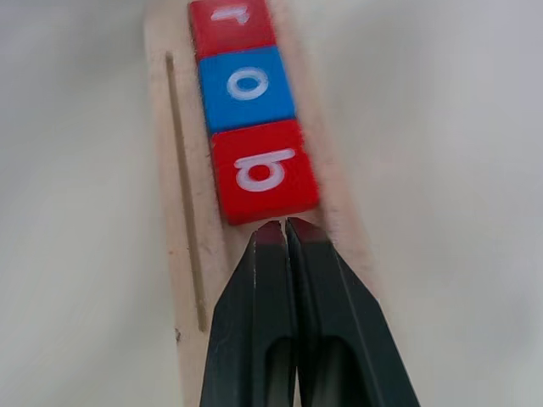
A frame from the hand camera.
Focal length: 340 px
(1) So how far away from us is point (206, 253) in this picture? (Unit: mm)
Solution: 105
(2) I'd like the distance from the camera to point (361, 225). (Unit: mm)
Solution: 111
(3) Estimate the distance that separates point (361, 225) and point (181, 236). (Unit: mm)
Solution: 58
(4) How much farther from the viewer is point (149, 18) than point (181, 236)? (Unit: mm)
Solution: 32
(5) What's the camera's distance to point (225, 293)? (Unit: mm)
Solution: 68
